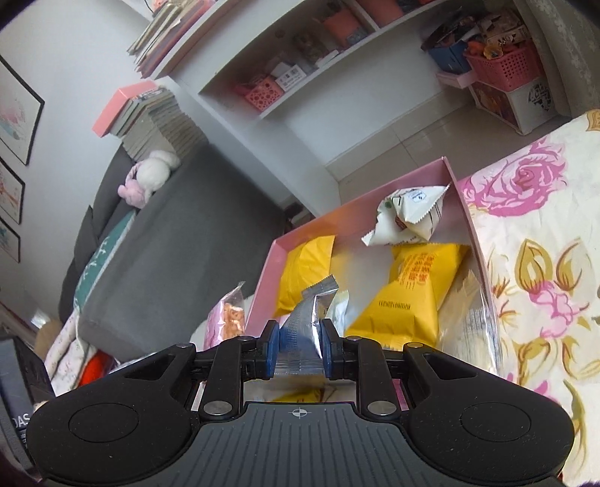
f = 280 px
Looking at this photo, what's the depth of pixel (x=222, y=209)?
877 mm
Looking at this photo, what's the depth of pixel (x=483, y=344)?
108 mm
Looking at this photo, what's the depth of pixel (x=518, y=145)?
592 mm
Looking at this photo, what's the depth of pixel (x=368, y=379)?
69 mm
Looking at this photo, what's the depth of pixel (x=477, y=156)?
695 mm
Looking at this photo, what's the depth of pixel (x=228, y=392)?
62 mm
